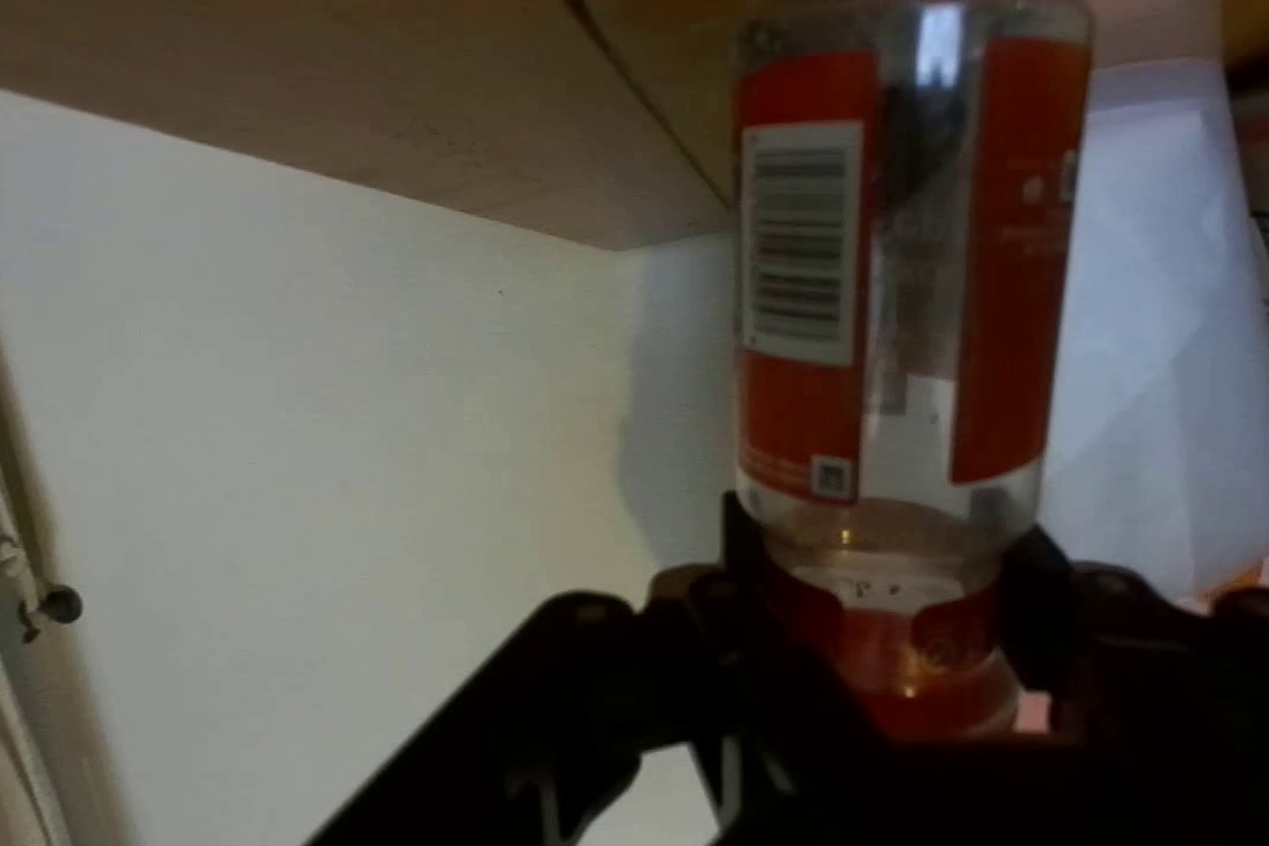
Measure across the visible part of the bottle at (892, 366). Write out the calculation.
Real size: about 5.0 cm
Edges: (738, 363), (1054, 371)
Size in pixels = sqrt((1054 - 738)^2 + (371 - 363)^2) = 316 px
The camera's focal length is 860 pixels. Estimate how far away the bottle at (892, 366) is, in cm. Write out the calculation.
Distance = focal length * real size / size in pixels = 860 * 5.0 / 316 = 13.6 cm
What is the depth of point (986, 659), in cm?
14.6
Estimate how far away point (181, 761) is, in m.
0.578
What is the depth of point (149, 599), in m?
0.554
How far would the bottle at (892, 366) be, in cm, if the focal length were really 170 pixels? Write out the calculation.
Distance = focal length * real size / size in pixels = 170 * 5.0 / 316 = 2.7 cm
